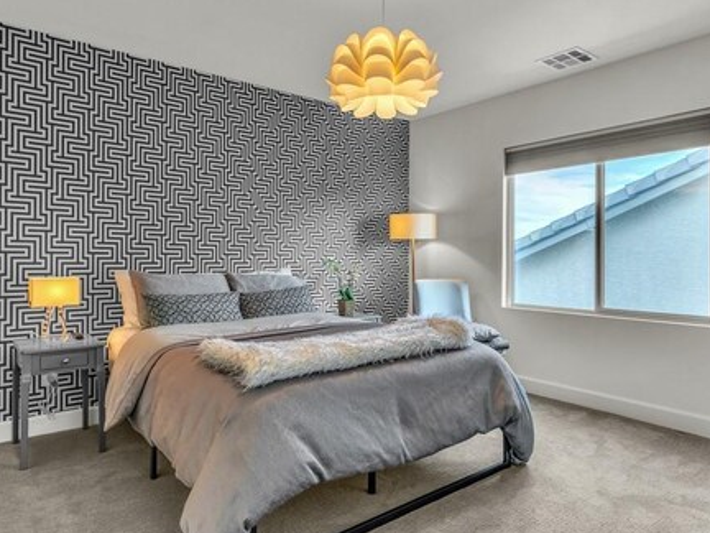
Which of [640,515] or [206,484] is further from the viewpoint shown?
[640,515]

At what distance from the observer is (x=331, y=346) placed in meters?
2.29

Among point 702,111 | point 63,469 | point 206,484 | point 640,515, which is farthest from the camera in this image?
point 702,111

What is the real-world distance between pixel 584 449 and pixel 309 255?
8.59 ft

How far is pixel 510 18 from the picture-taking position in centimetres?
311

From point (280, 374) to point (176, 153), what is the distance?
247 cm

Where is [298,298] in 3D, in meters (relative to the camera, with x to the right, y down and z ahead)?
(-0.41, 0.23, 3.79)

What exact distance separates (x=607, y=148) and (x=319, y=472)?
3262 mm

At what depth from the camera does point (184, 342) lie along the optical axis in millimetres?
2658

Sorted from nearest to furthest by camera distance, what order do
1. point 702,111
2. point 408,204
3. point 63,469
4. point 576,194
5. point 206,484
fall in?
1. point 206,484
2. point 63,469
3. point 702,111
4. point 576,194
5. point 408,204

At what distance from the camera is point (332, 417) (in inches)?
80.5

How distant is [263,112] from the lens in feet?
14.2

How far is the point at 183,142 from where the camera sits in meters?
3.91

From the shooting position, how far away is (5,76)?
318 centimetres

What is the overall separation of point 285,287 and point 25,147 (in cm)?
191

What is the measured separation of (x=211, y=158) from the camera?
159 inches

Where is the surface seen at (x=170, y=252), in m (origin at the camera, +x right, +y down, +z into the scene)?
(-1.37, -0.10, 3.86)

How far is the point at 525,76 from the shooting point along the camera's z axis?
4.09m

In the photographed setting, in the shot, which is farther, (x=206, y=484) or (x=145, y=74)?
(x=145, y=74)

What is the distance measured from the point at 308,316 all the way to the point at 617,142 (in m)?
2.58

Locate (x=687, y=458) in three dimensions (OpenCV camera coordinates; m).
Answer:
(1.89, 1.09, 3.02)

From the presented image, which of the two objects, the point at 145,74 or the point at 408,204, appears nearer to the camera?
the point at 145,74

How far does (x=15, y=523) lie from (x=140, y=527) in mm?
541
